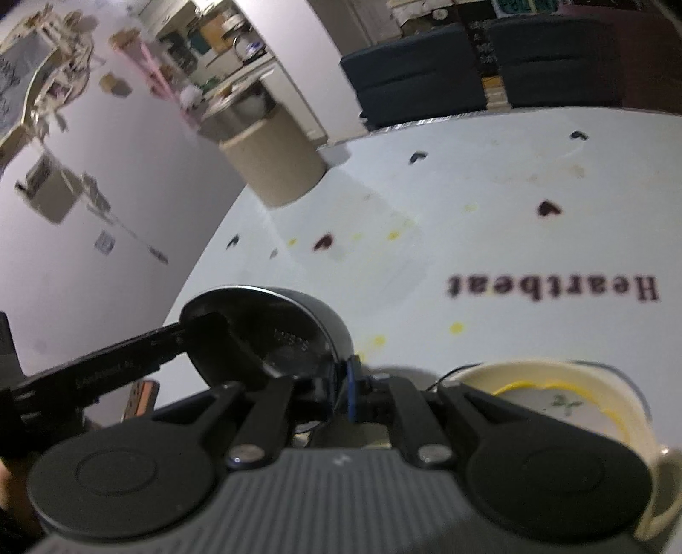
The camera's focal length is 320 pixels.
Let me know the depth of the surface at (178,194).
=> 36.4 in or so.
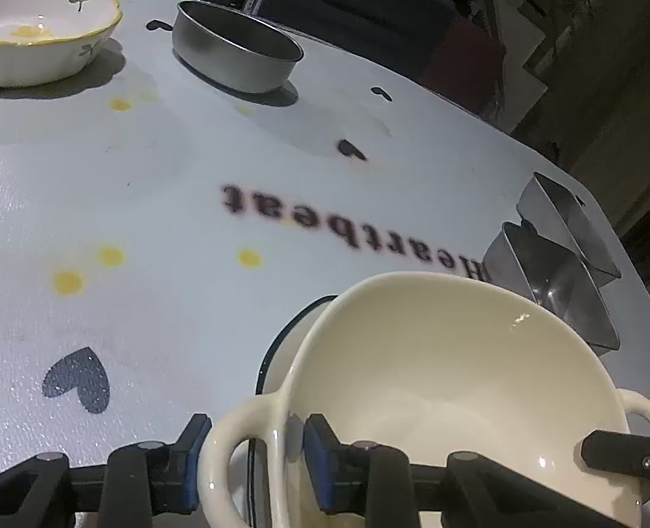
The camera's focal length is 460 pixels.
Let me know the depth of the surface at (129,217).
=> 8.9 in or so.
